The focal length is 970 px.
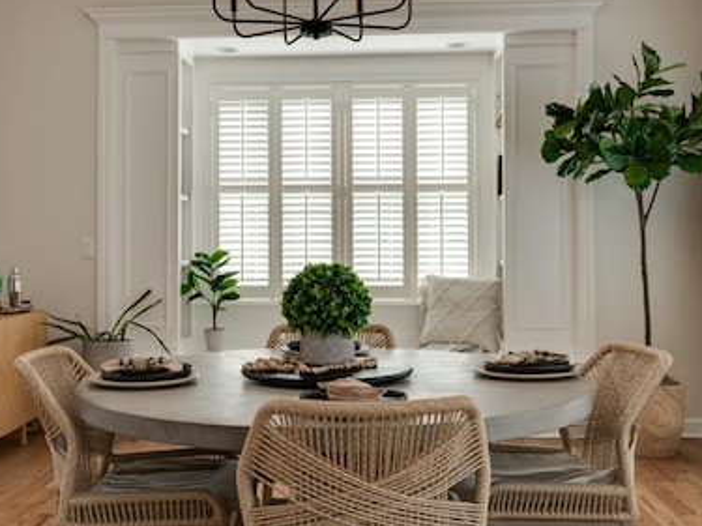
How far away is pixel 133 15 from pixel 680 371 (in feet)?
12.1

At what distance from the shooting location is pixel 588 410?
8.16ft

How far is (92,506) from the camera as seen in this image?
2.37 meters

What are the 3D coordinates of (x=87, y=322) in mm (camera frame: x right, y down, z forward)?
(-1534, 348, 5549)

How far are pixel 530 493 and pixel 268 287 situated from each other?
389 centimetres

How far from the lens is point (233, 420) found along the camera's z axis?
2127mm

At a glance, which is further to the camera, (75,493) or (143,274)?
(143,274)

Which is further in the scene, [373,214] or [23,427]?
[373,214]

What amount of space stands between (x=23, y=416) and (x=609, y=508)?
3.43m

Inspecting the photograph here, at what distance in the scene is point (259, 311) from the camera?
244 inches

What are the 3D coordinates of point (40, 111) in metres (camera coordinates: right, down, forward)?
(-1.81, -0.88, 5.53)

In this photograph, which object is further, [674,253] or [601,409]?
[674,253]

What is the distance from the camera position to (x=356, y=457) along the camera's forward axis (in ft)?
6.25

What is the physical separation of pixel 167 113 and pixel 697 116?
9.33 feet

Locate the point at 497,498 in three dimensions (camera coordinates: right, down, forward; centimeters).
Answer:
(36, 59, 246)

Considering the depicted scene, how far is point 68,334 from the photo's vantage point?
18.3ft

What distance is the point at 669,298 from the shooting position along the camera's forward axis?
5.44 m

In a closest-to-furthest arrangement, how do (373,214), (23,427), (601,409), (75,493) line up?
(75,493) → (601,409) → (23,427) → (373,214)

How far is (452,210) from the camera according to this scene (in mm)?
6201

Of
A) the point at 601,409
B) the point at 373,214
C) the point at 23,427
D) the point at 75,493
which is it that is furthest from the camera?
the point at 373,214

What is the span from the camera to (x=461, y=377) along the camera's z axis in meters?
2.81

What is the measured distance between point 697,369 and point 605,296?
0.64 meters

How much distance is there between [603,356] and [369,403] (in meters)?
1.37
